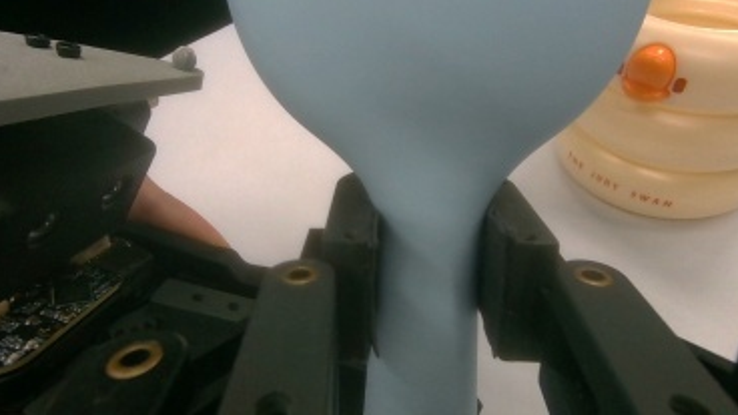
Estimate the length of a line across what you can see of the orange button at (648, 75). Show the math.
True span: about 2.2 cm
Opposite edges: (638, 98), (664, 44)
Span in the image = sqrt((664 - 638)^2 + (98 - 44)^2) = 60 px
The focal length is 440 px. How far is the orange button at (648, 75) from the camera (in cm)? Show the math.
Depth = focal length * true span / span in the image = 440 * 2.2 / 60 = 16.1 cm
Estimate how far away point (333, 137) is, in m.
0.083
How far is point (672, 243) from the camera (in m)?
0.211
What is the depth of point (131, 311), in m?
0.110
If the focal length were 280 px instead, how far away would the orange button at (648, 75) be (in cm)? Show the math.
Depth = focal length * true span / span in the image = 280 * 2.2 / 60 = 10.3 cm
